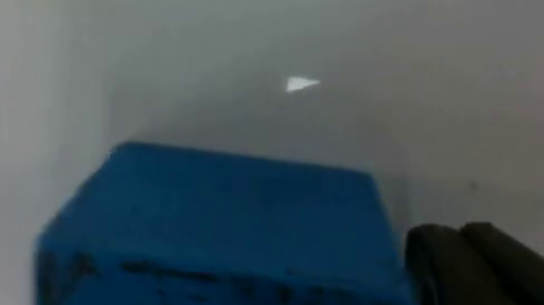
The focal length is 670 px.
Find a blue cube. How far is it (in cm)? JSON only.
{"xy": [225, 244], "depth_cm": 9.6}
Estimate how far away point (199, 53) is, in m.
0.137
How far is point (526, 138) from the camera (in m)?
0.130
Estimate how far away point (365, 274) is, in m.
0.091
